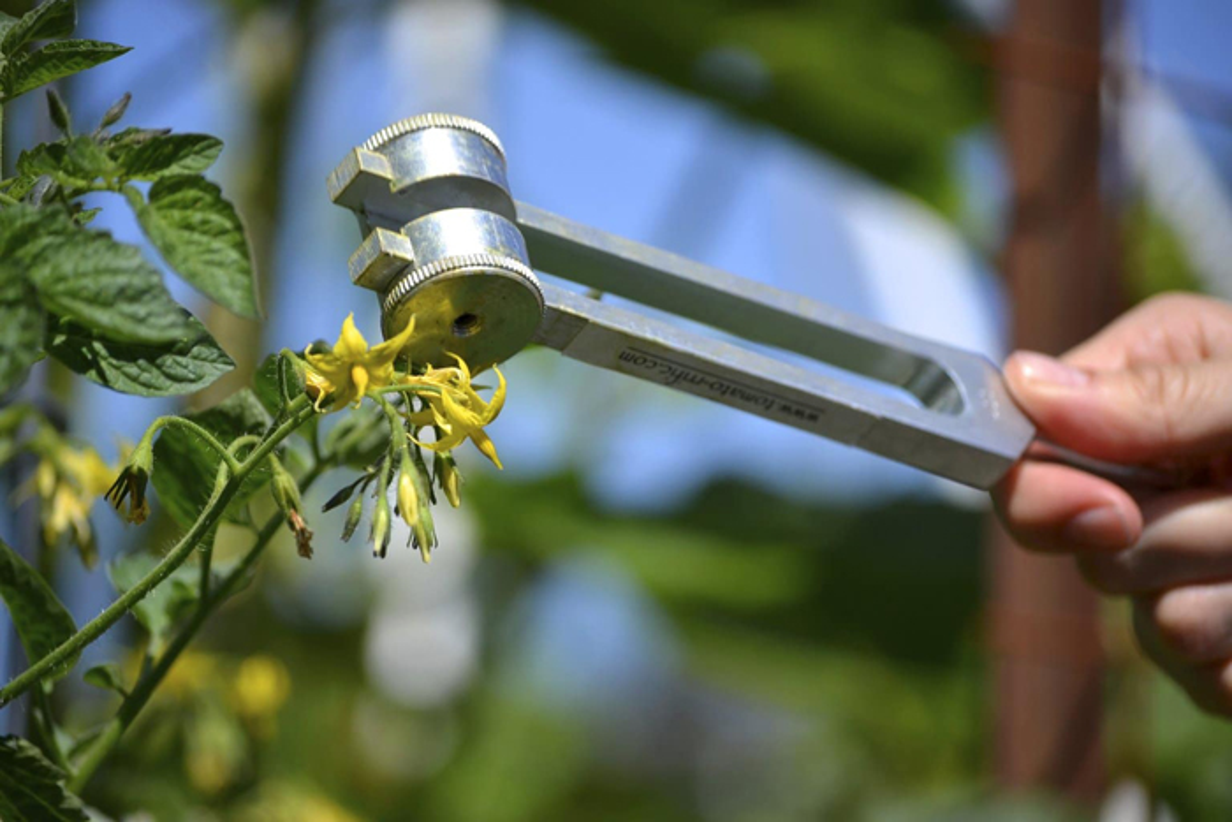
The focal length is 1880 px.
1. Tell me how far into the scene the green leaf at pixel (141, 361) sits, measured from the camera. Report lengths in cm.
33.1 centimetres
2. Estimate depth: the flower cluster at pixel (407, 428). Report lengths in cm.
35.6 centimetres
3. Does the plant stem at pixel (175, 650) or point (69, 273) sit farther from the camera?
the plant stem at pixel (175, 650)
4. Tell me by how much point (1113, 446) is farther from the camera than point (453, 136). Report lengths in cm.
13.2 centimetres
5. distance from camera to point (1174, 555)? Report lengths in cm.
49.7 centimetres
